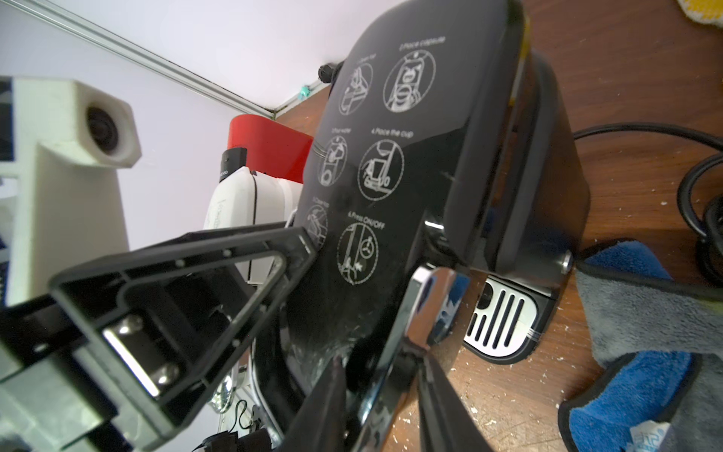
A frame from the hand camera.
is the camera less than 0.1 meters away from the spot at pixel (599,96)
nope

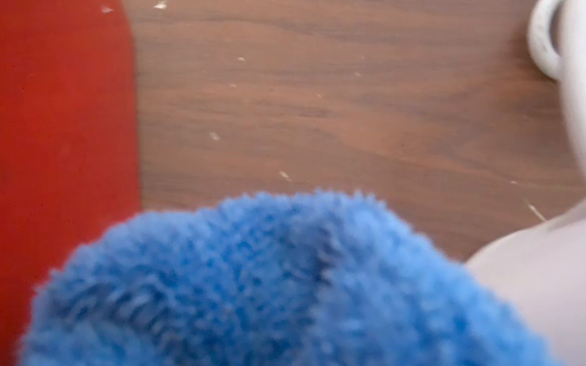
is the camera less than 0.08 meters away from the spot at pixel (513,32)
nope

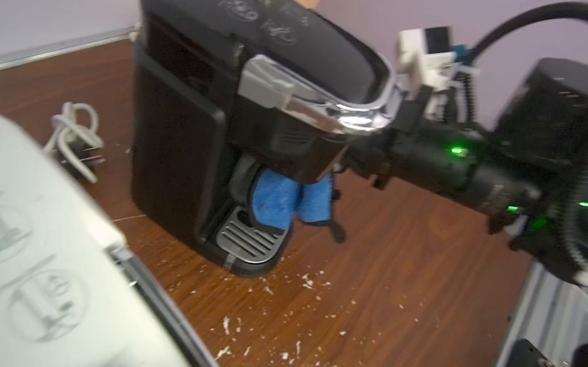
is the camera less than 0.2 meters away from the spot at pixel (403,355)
nope

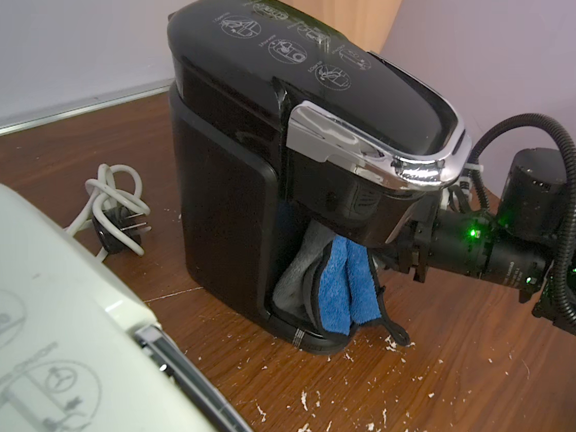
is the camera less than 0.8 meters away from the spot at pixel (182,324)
yep

